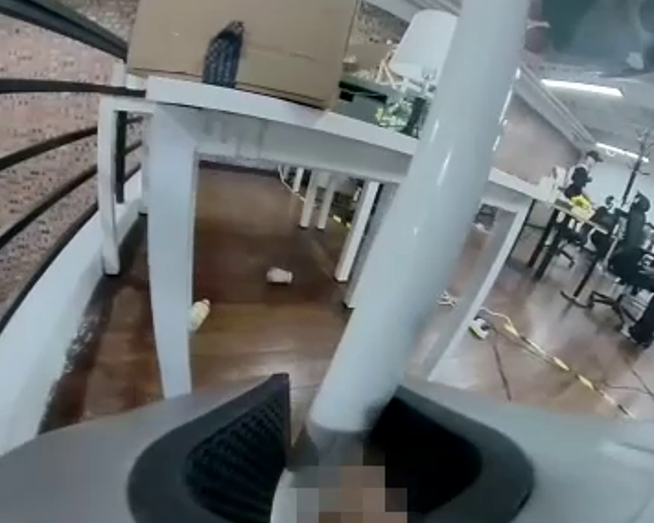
distance camera to the point at (494,380): 43 inches
the point at (319,238) z distance from camera: 77 inches
the point at (70,150) farther than the point at (389,92) by: 67 inches
estimated 3D distance, the point at (494,380) to the point at (323,85): 52 inches
the point at (389,92) to the point at (339,155) dist: 11 inches
